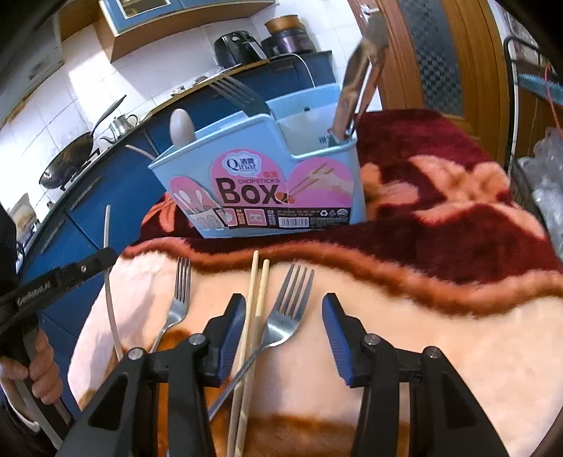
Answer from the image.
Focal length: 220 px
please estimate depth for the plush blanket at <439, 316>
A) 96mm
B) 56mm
A
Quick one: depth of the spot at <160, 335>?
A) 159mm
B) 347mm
A
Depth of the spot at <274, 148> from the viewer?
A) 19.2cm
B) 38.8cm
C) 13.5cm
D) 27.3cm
C
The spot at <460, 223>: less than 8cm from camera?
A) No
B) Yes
A
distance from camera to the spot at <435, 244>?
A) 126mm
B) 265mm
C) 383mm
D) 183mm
A
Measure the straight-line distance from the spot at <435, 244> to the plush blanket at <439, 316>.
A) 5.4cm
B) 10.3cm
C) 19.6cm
A
